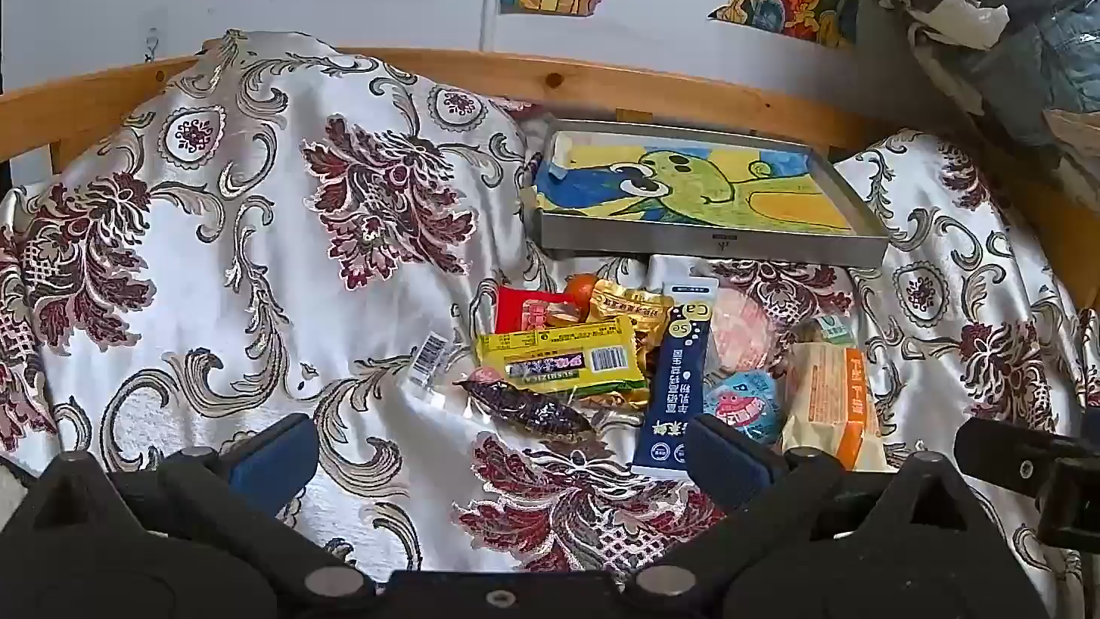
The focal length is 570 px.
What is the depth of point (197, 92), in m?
0.465
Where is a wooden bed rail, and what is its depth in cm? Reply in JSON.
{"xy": [615, 75], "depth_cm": 67.5}
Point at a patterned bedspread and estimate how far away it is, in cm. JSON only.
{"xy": [253, 245], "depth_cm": 39.1}
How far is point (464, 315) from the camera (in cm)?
42.3
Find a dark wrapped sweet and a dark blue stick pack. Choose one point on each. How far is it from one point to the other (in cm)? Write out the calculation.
Dark wrapped sweet: at (533, 407), depth ≈ 35.2 cm
Dark blue stick pack: at (681, 374), depth ≈ 37.0 cm
Difference in the image plane ≈ 10.3 cm
Depth difference = 37.0 − 35.2 = 1.8 cm
Total distance = √(difference in the image plane² + depth difference²) = √(10.3² + 1.8²) = 10.5 cm
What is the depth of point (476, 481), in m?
0.295
